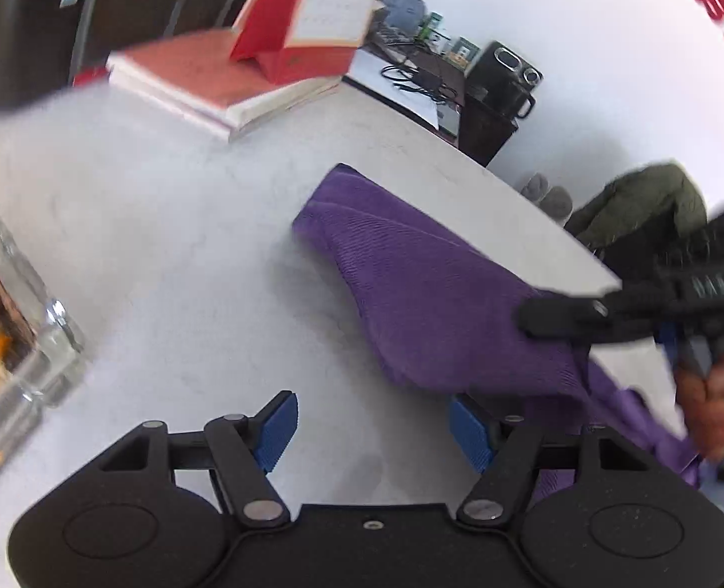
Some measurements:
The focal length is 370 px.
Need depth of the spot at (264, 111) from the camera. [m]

around 0.311 metres

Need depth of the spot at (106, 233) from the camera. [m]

around 0.192 metres

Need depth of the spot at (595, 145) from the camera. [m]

around 1.629 metres

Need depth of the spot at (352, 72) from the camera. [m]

around 0.604 metres

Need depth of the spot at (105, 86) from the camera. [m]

around 0.271 metres

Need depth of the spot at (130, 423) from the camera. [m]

around 0.142 metres

